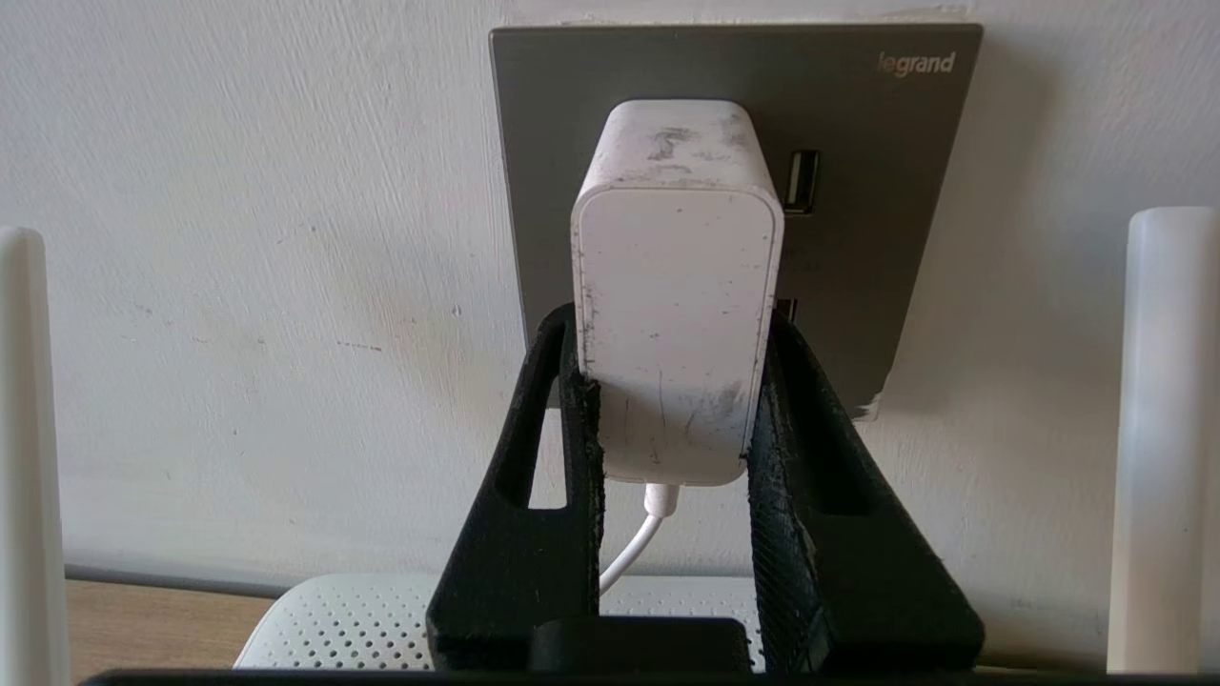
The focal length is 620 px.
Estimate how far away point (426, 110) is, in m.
0.141
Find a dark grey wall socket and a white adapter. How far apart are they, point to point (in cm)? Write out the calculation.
Dark grey wall socket: pixel (887, 191), depth ≈ 12.9 cm
White adapter: pixel (677, 275), depth ≈ 9.7 cm
Offset in the image plane ≈ 5.2 cm
Depth offset = 12.9 − 9.7 = 3.2 cm
Distance = √(offset in the image plane² + depth offset²) = √(5.2² + 3.2²) = 6.1 cm
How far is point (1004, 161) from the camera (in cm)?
12.9
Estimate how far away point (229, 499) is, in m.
0.228
